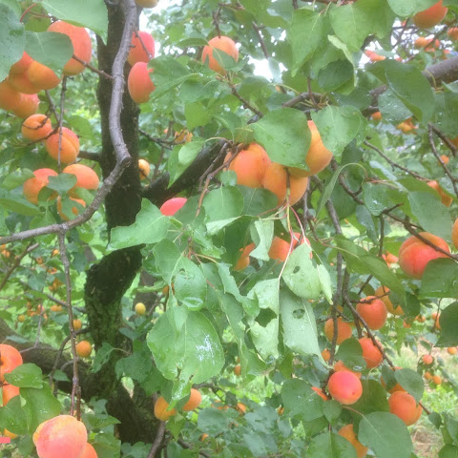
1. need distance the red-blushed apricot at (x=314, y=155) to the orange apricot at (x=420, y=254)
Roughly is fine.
Looks like 0.20 metres.
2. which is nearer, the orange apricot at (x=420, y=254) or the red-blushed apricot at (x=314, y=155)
The red-blushed apricot is nearer the lens.
